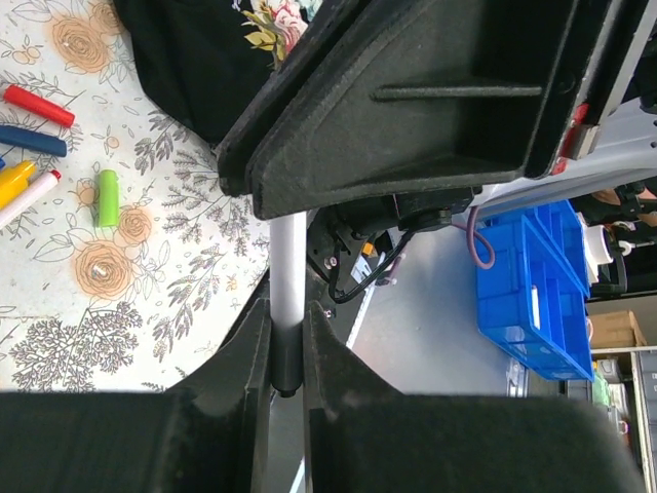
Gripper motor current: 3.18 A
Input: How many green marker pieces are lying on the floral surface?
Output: Just one
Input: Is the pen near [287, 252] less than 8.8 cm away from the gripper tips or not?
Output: Yep.
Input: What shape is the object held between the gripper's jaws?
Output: It is a long, thin cylinder.
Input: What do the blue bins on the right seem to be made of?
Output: Plastic
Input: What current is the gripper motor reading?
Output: The gripper motor current reads 3.18 A.
